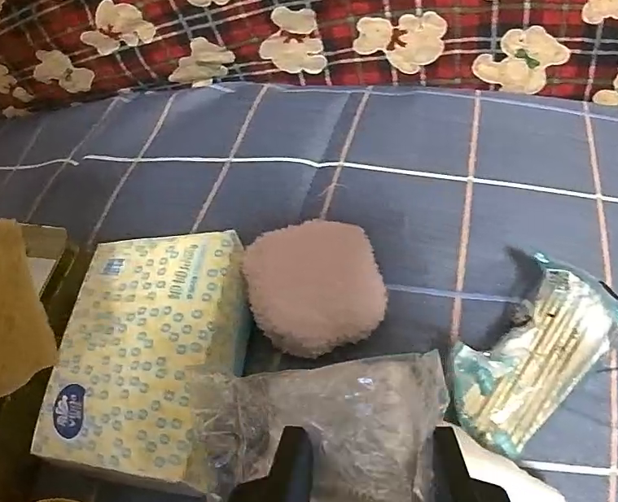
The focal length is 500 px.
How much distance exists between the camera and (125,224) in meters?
0.363

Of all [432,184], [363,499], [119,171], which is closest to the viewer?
[363,499]

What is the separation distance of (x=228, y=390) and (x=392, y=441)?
0.049m

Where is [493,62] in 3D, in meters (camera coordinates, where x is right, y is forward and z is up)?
(0.145, 0.367, 0.158)

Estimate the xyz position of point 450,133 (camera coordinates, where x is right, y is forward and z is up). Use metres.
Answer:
(0.103, 0.356, 0.090)

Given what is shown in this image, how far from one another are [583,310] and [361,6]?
276 mm

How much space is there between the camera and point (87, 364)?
226 mm

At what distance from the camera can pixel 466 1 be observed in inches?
13.00

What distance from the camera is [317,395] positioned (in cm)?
12.1

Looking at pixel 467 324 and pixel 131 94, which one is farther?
pixel 131 94

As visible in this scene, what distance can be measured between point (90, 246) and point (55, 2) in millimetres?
233

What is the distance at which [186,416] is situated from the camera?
0.658ft

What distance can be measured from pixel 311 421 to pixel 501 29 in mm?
343

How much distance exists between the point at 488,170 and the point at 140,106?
1.076 ft

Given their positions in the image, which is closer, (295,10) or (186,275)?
(186,275)

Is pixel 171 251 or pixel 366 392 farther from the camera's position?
pixel 171 251

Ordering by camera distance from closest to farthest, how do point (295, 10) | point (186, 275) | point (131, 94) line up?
point (186, 275), point (295, 10), point (131, 94)

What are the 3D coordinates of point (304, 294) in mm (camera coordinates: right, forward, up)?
(-2, 250, -22)

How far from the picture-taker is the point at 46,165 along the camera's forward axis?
1.449ft

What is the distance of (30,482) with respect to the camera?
24.4 cm

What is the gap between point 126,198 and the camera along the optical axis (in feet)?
1.250

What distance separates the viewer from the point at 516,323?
0.231 m

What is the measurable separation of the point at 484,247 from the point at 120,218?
0.868ft
